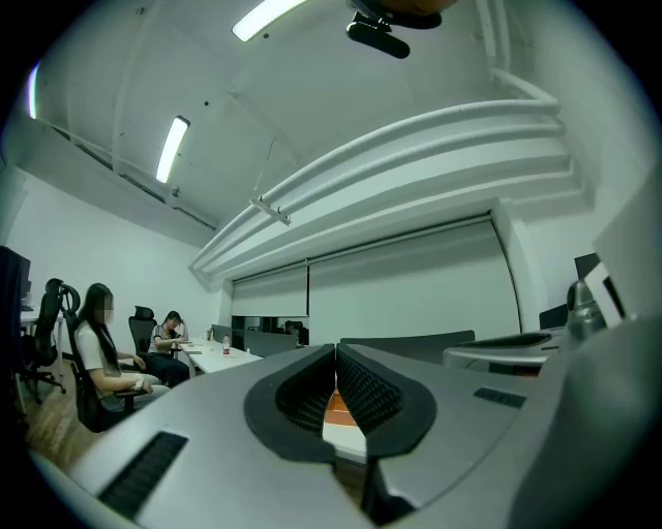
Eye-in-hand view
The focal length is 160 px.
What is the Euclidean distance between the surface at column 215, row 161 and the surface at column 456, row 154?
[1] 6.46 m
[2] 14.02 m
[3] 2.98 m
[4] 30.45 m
3
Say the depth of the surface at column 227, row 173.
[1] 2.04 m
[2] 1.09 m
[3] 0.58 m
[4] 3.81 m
1
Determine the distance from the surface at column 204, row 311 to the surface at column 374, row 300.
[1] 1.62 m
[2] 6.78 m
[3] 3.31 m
3
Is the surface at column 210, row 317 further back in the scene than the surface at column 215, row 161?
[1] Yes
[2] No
1
